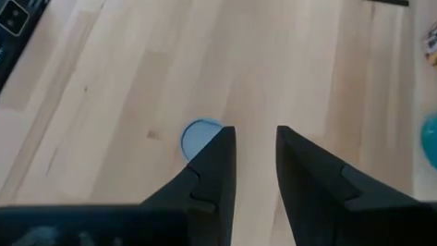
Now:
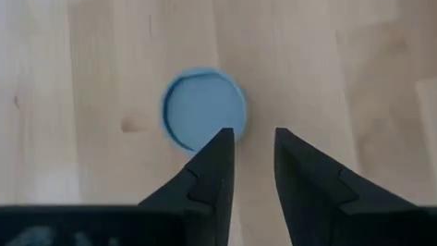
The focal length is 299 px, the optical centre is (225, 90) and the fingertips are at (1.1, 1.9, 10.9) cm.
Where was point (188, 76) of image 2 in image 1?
[204, 119]
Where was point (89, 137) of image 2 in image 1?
[124, 131]
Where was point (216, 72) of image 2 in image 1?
[219, 124]
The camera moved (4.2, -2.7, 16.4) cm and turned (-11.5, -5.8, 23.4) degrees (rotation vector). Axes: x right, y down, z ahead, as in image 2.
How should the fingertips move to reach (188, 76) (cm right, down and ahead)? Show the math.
Match in image 1: (204, 119)
Lens distortion: small
With the camera's turn undone = (204, 119) rotated by (11.5, 5.8, -23.4) degrees = (235, 60)
Shift in x = 235 - 188 = 47 px
Pixels from centre = 235 - 225 = 10 px
Depth = (focal length * move right - pixels from centre * move ahead) / shift = (299 * 4.2 - 10 * 16.4) / 47 = (1255.8 - 164) / 47 = 1091.8 / 47 = 23.2 cm
Right of the camera = (x - centre x) * depth / focal length = (188 - 225) * 23.2 / 299 = -2.9 cm
Down from the camera = (y - centre y) * depth / focal length = (76 - 90) * 23.2 / 299 = -1.1 cm
From the fingertips = (right, down, depth) - fingertips = (-2.9, -1.1, 23.2) - (1.1, 1.9, 10.9) = (-4.0, -3.0, 12.3) cm
Between the fingers? no
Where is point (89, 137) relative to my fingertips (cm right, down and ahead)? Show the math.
Match in image 1: (124, 131)
Lens distortion: small
With the camera's turn undone = (124, 131) rotated by (11.5, 5.8, -23.4) degrees = (169, 101)
Shift in x = 169 - 89 = 80 px
Pixels from centre = 169 - 225 = -56 px
Depth = (focal length * move right - pixels from centre * move ahead) / shift = (299 * 4.2 - (-56) * 16.4) / 80 = (1255.8 - (-918.4)) / 80 = 2174.2 / 80 = 27.2 cm
Right of the camera = (x - centre x) * depth / focal length = (89 - 225) * 27.2 / 299 = -12.4 cm
Down from the camera = (y - centre y) * depth / focal length = (137 - 90) * 27.2 / 299 = 4.3 cm
From the fingertips = (right, down, depth) - fingertips = (-12.4, 4.3, 27.2) - (1.1, 1.9, 10.9) = (-13.5, 2.4, 16.3) cm
Between the fingers? no
